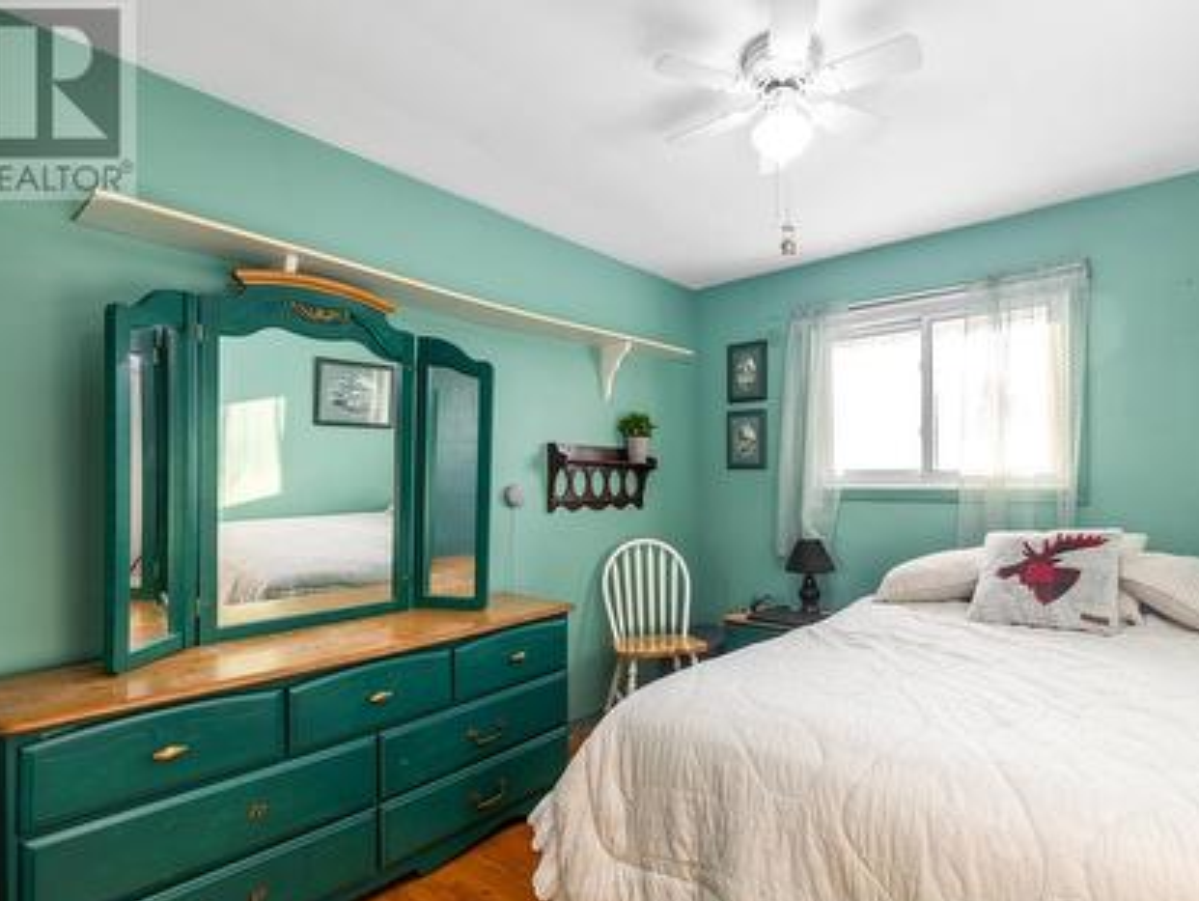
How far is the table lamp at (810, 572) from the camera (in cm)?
320.5
